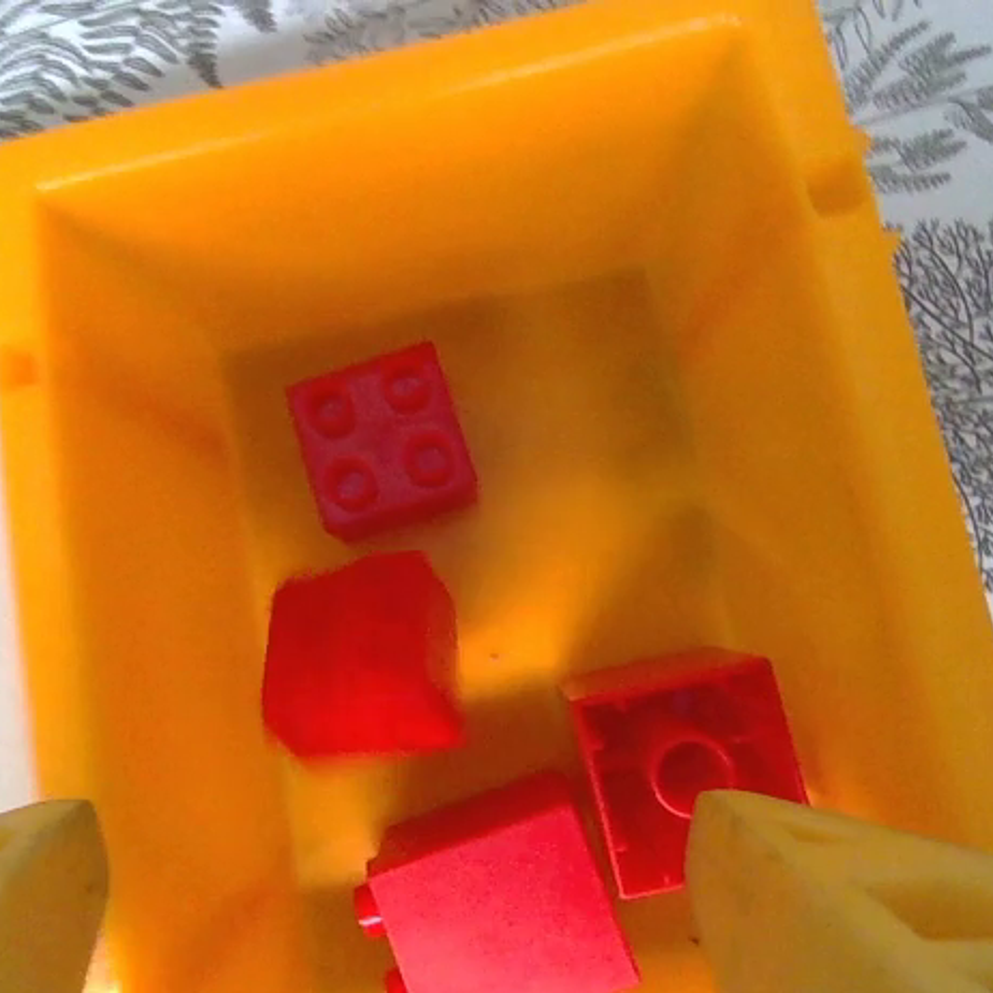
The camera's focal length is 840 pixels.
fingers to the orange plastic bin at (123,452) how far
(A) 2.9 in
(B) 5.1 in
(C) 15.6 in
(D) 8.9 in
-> (A)
